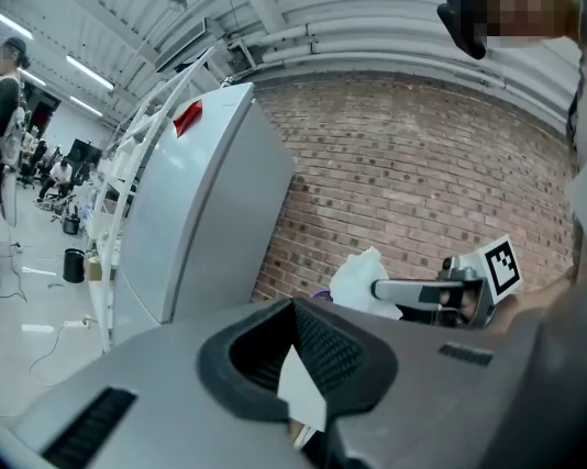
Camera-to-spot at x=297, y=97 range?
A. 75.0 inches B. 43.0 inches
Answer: B. 43.0 inches
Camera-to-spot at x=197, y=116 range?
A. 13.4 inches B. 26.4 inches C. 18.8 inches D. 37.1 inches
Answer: C. 18.8 inches
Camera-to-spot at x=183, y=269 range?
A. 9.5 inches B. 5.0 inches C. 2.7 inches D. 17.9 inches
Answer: D. 17.9 inches
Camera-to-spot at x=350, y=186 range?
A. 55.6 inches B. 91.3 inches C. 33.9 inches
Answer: C. 33.9 inches
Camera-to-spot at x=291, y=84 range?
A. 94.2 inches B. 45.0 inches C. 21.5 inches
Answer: B. 45.0 inches
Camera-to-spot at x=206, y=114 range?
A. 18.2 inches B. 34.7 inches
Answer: A. 18.2 inches
